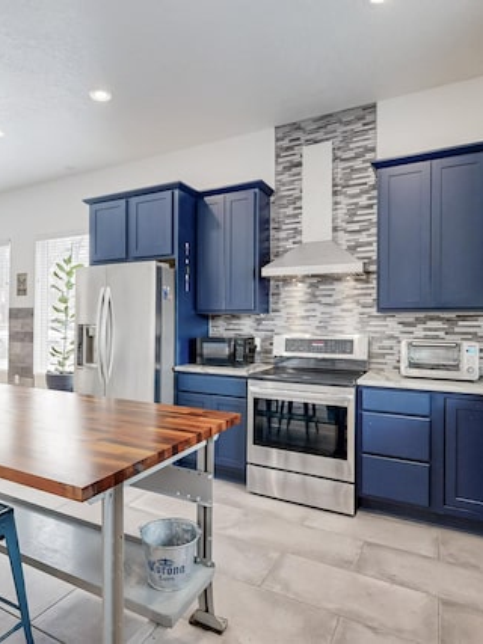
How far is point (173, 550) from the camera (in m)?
1.504
